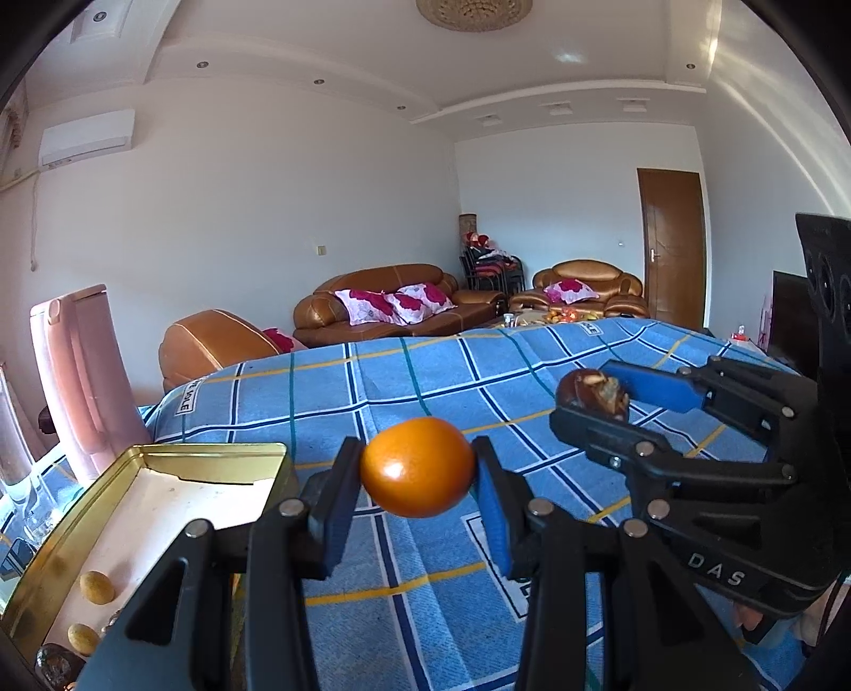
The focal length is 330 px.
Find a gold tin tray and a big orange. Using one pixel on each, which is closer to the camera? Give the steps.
Gold tin tray: at (187, 456), depth ≈ 23.9 cm
Big orange: at (418, 466), depth ≈ 9.4 cm
Compare the depths: 9.4 < 23.9
Answer: big orange
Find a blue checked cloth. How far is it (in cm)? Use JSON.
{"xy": [415, 608], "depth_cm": 14.6}
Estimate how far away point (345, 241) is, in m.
2.96
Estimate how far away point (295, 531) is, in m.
0.07
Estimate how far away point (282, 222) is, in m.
2.41
